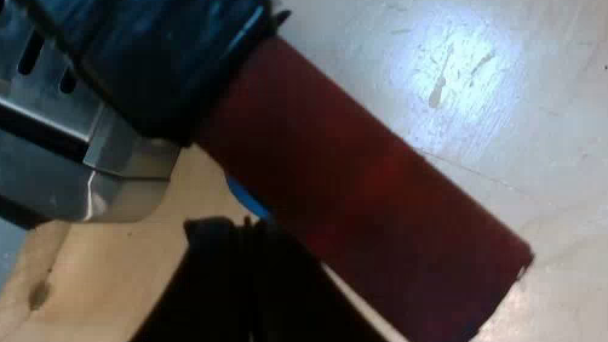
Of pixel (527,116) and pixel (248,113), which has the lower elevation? pixel (527,116)
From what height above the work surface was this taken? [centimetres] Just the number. 29.7
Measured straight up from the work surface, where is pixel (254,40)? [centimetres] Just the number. 19.0
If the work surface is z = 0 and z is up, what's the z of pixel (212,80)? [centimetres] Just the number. 19.2
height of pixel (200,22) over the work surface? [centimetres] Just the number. 19.3
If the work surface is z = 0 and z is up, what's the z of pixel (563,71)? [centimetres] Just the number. 0.0
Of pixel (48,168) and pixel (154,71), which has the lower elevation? pixel (48,168)
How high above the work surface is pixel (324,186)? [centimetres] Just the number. 19.0
